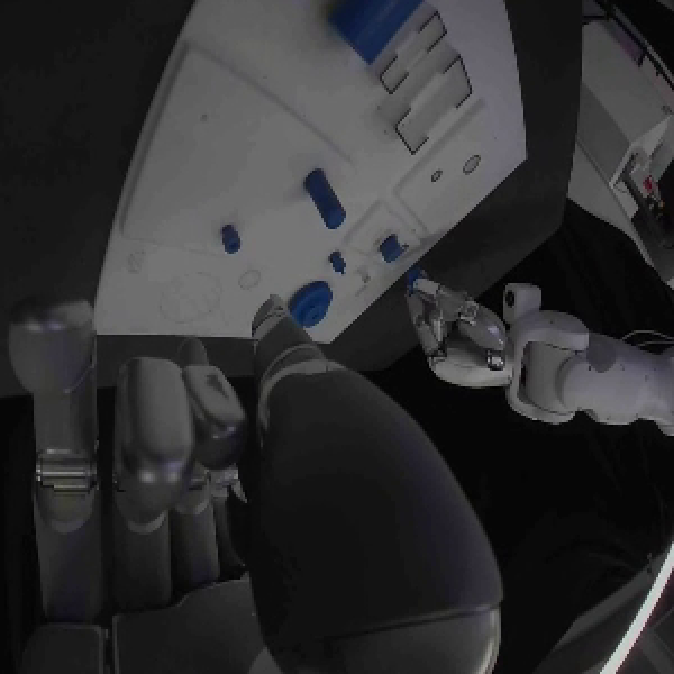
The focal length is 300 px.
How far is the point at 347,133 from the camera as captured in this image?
0.22m

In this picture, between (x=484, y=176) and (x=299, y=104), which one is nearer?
(x=299, y=104)

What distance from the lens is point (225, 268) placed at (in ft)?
0.87

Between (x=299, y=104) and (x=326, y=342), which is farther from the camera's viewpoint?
(x=326, y=342)

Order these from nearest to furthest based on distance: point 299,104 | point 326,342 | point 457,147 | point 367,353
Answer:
point 299,104 < point 457,147 < point 326,342 < point 367,353

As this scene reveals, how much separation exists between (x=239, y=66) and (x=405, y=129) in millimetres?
129

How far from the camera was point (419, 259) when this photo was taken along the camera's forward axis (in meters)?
0.45

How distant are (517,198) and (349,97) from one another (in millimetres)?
382

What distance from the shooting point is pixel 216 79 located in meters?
0.13

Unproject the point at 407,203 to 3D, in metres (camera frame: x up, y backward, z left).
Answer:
(0.115, -0.319, -0.078)

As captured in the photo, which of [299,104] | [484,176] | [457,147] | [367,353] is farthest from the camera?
[367,353]

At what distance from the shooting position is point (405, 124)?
0.712 ft

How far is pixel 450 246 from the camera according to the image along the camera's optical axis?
46.7 centimetres

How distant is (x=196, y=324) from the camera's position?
30.3cm

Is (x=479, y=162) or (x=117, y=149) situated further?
(x=479, y=162)

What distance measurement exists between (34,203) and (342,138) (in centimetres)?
21.9

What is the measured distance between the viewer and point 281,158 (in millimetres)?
195

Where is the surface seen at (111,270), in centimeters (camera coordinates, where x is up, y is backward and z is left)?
(4.8, -19.0, 17.0)

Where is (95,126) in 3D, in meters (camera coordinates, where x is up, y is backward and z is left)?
(0.105, -0.123, 0.128)

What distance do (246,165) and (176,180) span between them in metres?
0.05

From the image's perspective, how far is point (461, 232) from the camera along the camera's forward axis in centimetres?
45.0

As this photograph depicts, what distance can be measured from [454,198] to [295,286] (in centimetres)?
21.4

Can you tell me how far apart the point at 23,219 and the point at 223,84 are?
0.14m
